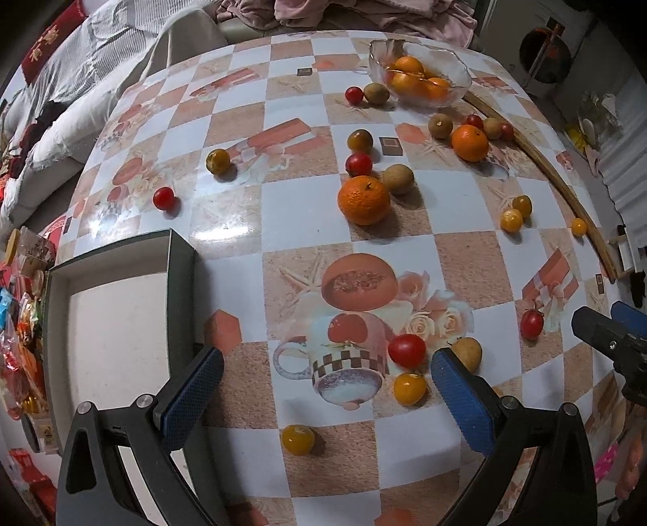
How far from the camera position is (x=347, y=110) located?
0.22 m

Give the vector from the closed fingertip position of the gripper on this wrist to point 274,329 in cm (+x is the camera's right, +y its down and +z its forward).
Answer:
(-3.5, 0.2, 3.5)

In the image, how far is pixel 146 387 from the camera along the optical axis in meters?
0.15

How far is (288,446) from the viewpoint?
0.420ft

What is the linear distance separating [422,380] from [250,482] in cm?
14.7

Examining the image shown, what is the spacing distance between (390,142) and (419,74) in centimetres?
12.0

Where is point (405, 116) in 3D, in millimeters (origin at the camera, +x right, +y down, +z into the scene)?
(85, -171, 218)

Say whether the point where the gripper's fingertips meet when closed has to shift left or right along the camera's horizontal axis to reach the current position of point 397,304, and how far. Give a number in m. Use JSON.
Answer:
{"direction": "right", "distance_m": 0.050}

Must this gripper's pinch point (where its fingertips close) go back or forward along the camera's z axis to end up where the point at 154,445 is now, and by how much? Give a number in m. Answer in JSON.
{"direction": "back", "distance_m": 0.086}

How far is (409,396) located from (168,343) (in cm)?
15.1

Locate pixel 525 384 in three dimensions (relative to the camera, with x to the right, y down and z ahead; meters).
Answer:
(0.168, 0.091, 0.146)

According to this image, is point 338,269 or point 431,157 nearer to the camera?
point 338,269

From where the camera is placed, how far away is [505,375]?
0.15 m

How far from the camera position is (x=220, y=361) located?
0.10m

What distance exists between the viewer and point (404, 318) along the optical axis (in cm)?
16.5

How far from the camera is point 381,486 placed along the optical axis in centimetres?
13.2

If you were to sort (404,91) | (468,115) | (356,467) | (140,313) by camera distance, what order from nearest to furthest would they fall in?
(356,467), (140,313), (404,91), (468,115)

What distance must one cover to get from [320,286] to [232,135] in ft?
0.60

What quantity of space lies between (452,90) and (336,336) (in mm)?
261

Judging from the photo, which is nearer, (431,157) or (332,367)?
(332,367)

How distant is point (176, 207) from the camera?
0.19 meters

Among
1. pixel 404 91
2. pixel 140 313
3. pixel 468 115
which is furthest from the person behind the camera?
pixel 468 115

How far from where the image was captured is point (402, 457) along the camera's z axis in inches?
5.43

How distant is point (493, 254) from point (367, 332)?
12.7 centimetres

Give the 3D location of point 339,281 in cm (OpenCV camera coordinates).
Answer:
(0.9, 0.3, 17.3)

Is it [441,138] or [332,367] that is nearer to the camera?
[332,367]

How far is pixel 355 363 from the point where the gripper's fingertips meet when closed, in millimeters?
41
